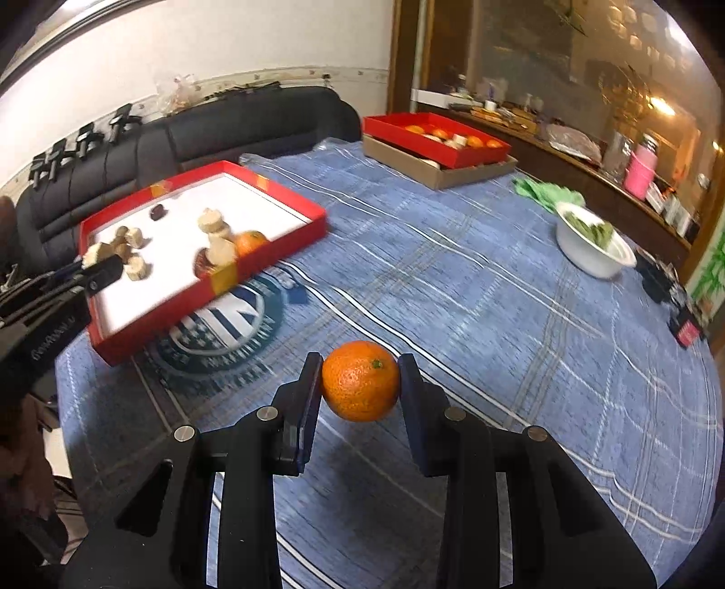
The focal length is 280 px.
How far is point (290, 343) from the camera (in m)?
0.198
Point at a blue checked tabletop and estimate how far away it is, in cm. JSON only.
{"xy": [476, 281], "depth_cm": 25.7}
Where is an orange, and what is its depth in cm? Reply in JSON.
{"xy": [361, 380], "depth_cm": 9.7}
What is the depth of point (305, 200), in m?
0.300
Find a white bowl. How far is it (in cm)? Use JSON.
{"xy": [594, 247], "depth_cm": 24.5}
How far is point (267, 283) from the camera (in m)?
0.240
